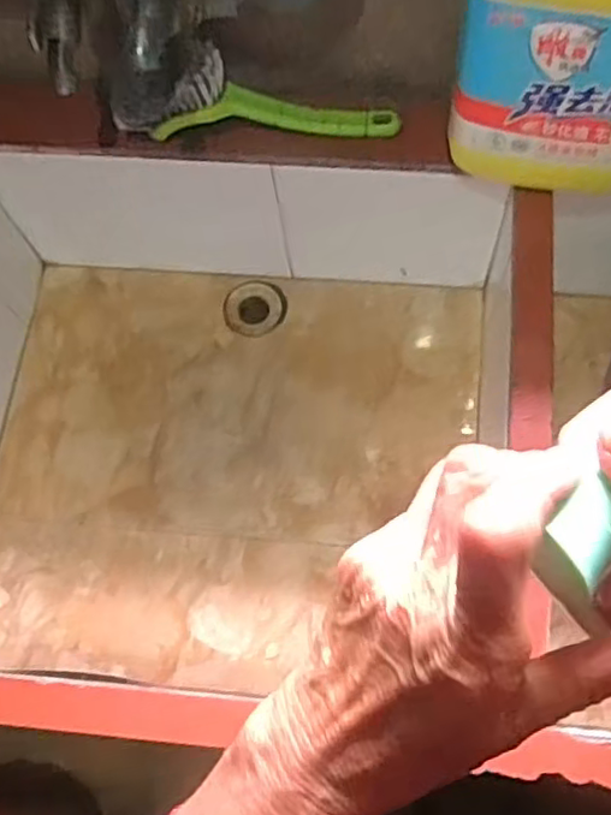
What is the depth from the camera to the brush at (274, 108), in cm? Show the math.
Edges: (113, 113), (395, 111)
True size parallel to the image plane ≈ 24.6 cm
Size in the image = √((395 − 113)² + (113 − 111)²) = 282 px
Focal length ≈ 750 px
Distance from the camera = focal length × true size ÷ size in the image = 750 × 24.6 ÷ 282 = 65.4 cm
